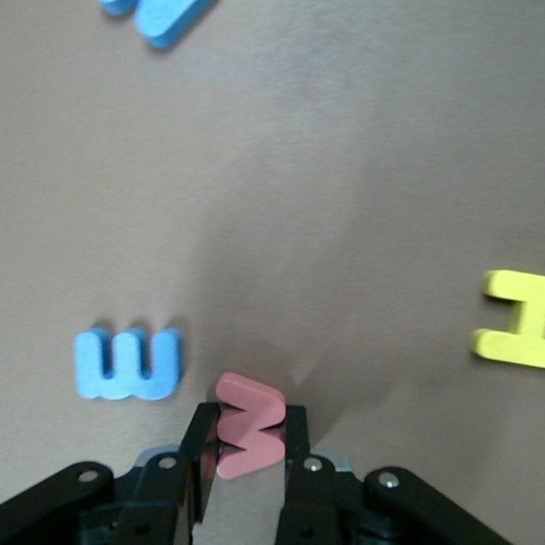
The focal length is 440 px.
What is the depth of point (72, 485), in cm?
10.5
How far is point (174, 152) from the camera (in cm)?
15.4
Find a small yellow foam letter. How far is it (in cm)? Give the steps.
Pixel: (526, 345)
Edge pixels: (525, 365), (540, 276)
Span in pixels = √((540 − 525)² + (365 − 276)²) = 90 px
Real span ≈ 2.9 cm
Distance from the camera = focal length × real span ÷ span in pixels = 440 × 2.9 ÷ 90 = 14.2 cm
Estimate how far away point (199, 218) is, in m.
0.15
